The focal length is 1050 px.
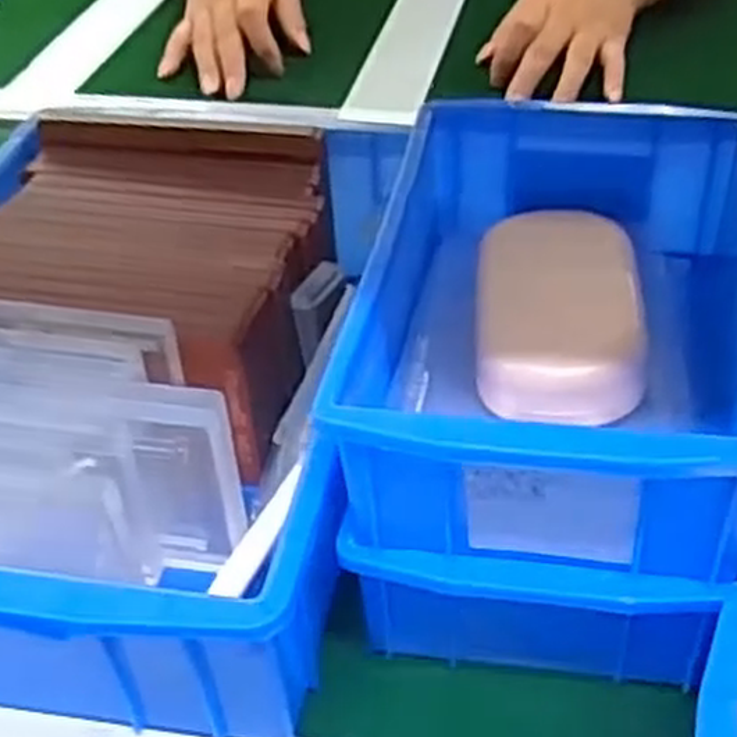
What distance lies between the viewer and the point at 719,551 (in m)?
0.298

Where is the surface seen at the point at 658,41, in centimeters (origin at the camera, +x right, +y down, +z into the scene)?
(21.6, -24.1, 79.3)

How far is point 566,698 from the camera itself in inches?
15.71

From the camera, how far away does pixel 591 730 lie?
0.393 meters

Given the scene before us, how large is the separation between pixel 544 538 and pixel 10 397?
0.628 ft

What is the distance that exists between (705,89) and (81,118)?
473mm

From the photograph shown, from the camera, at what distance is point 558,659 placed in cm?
35.5

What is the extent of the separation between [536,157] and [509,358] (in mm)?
112

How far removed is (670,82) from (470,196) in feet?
1.383

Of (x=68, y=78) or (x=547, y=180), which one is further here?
(x=68, y=78)

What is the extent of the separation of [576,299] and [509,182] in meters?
0.088

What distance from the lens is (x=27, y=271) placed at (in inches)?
18.64

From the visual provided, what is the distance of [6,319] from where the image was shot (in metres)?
0.407

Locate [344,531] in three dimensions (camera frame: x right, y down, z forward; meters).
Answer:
(-0.007, 0.052, 0.331)

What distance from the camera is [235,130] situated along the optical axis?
0.501 m

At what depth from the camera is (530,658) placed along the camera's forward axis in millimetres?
357

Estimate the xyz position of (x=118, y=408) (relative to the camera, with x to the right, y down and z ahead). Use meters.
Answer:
(-0.085, 0.014, 0.364)

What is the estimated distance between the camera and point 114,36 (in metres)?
0.800

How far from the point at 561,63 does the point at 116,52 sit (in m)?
0.316
